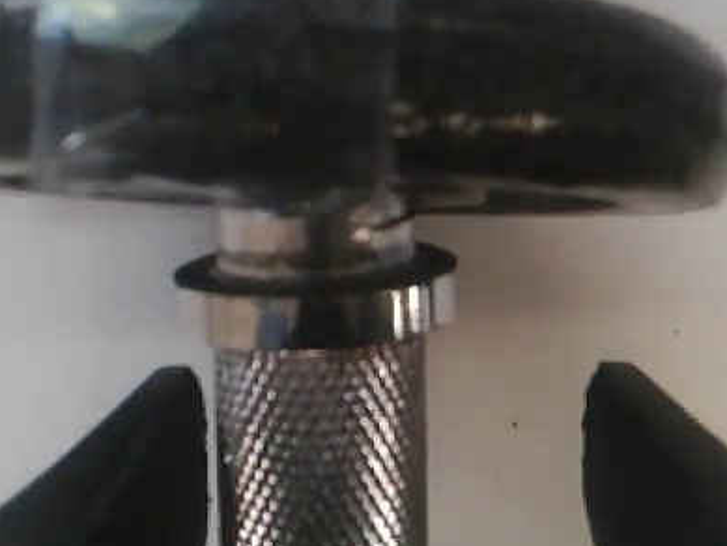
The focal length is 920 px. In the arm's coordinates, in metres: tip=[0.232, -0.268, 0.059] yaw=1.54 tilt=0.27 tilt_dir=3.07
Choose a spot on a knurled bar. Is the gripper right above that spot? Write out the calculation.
Knurled bar: at (320, 509)
Going straight down, the gripper lands at: (394, 431)
Offset right in the picture ≈ -0.008 m
Offset up in the picture ≈ 0.000 m
Picture right, in the arm's axes = (cos(yaw), sin(yaw)) = (cos(1.54), sin(1.54)) = (0.031, 1.000)
Picture up, in the arm's axes = (-sin(yaw), cos(yaw)) = (-1.000, 0.031)
Move = offset right × picture right + offset up × picture up = -0.008 × (0.031, 1.000) + 0.000 × (-1.000, 0.031) = (0.000, -0.008) m
Goal = tip + move = (0.232, -0.268) + (0.000, -0.008) = (0.232, -0.276) m
Length of the move = √(0.000² + (-0.008)²) = 0.008 m
Lined up (within 0.02 m)? 0.008 < 0.02, so yes
